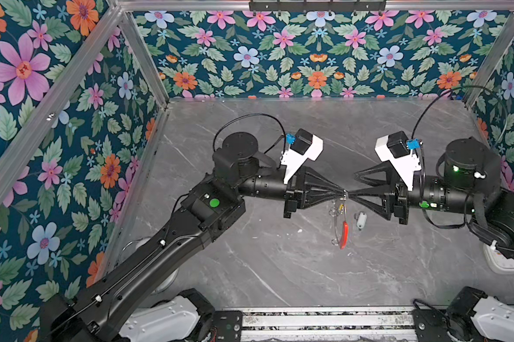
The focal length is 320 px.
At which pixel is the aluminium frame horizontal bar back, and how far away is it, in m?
(507, 4), 0.953 m
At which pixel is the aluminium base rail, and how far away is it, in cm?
(358, 328), 76.4 cm
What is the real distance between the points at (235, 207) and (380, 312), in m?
0.52
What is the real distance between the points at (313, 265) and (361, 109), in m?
0.60
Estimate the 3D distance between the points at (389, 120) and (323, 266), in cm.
57.4
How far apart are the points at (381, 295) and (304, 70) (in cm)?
75.2
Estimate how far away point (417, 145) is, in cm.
48.6
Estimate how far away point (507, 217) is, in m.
0.44
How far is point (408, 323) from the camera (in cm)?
76.5
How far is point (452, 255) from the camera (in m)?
0.86
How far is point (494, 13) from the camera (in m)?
0.99
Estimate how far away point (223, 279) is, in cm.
83.1
